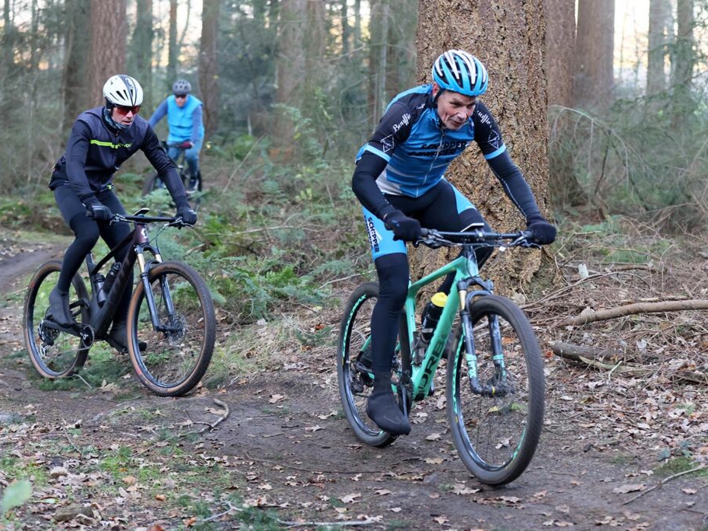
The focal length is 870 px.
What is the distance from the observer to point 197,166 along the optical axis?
1519 cm

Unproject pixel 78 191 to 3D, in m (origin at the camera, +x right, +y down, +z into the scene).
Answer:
(-2.11, -0.57, 6.70)

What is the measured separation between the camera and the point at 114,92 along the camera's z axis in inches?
262

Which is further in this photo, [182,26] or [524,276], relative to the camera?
[182,26]

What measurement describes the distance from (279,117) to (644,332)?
15194 millimetres

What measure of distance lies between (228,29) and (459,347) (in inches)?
1020

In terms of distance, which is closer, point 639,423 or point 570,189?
point 639,423

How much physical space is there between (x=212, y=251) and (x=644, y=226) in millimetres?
5269

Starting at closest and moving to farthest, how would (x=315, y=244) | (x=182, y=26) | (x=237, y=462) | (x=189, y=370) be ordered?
(x=237, y=462) < (x=189, y=370) < (x=315, y=244) < (x=182, y=26)

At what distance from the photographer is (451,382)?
15.9 ft

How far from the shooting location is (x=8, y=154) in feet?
58.4

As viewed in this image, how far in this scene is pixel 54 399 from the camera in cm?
689

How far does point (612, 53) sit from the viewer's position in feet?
68.6

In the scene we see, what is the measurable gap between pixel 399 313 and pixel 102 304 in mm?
3123

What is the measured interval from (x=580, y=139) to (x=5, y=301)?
7602mm

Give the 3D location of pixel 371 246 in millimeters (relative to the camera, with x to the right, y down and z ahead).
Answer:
(106, -111, 5200)

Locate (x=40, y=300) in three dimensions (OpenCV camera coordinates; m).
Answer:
(-3.09, 0.34, 8.58)

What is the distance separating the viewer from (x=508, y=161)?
5089 mm

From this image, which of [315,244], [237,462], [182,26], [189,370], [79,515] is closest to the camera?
[79,515]

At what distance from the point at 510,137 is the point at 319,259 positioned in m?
3.60

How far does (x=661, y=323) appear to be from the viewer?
6.69 metres

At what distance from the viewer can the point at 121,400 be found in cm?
672

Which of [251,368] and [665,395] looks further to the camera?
[251,368]
